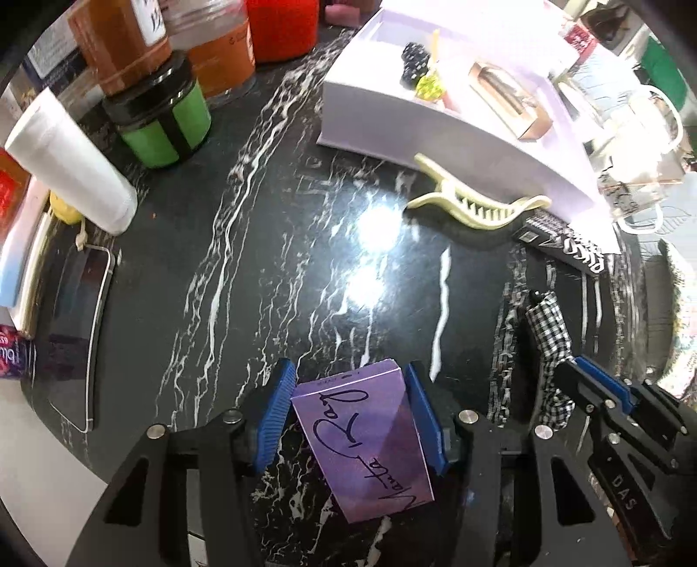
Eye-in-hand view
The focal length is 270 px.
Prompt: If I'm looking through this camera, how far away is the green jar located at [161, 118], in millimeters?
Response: 116 millimeters

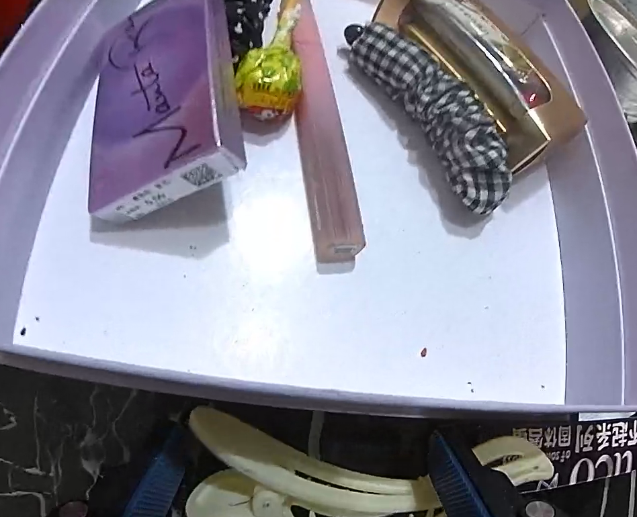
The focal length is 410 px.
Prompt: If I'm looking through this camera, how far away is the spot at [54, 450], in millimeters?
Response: 100 millimeters

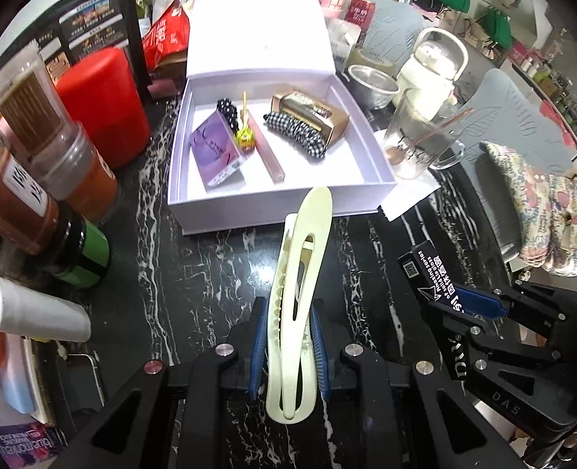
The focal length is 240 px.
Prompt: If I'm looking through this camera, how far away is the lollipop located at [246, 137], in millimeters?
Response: 257 millimeters

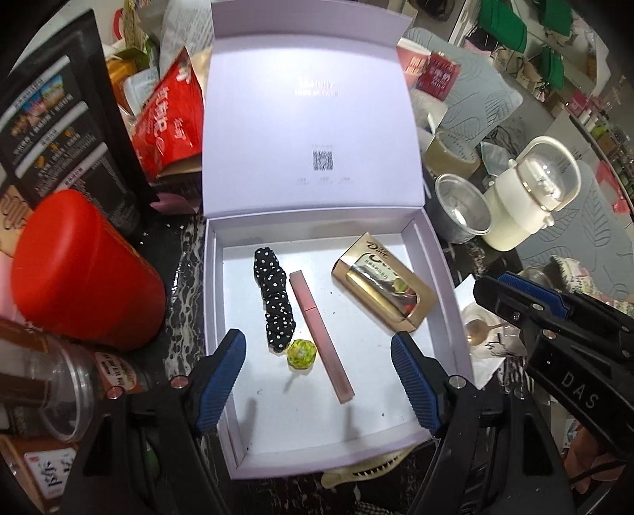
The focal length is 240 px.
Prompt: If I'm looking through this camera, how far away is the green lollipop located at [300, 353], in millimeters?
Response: 197 millimeters

